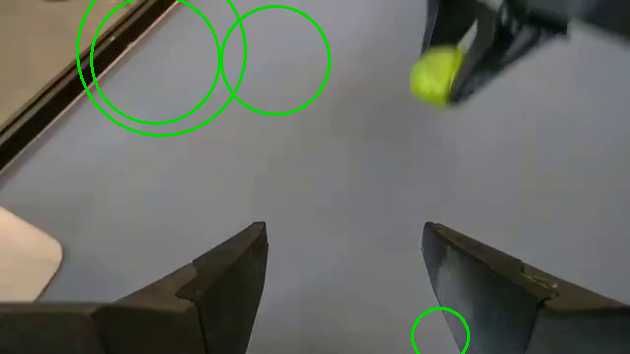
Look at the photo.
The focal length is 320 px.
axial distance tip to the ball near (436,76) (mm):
151
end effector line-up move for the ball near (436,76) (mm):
right 77 / up 48
